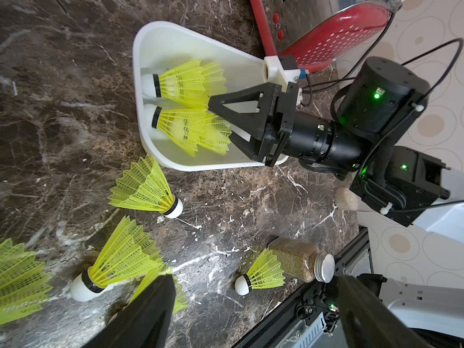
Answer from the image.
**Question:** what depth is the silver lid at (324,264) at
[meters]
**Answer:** approx. 0.31 m

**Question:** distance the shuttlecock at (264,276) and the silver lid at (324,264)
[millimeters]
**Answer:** approx. 99 mm

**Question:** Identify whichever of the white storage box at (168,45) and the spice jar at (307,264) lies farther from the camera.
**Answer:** the spice jar

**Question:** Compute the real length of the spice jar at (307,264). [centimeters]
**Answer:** approx. 12 cm

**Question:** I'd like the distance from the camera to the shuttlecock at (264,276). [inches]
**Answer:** approx. 13 in

